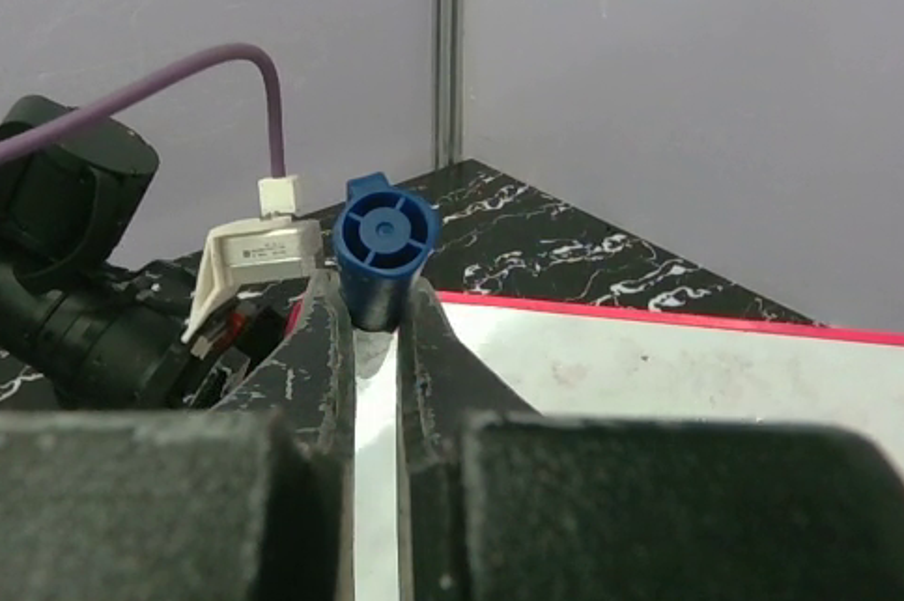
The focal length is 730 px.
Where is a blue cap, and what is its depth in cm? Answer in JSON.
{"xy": [385, 232], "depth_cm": 8.8}
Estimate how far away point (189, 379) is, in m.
0.312
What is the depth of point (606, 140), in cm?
82.0
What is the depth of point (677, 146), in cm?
74.7
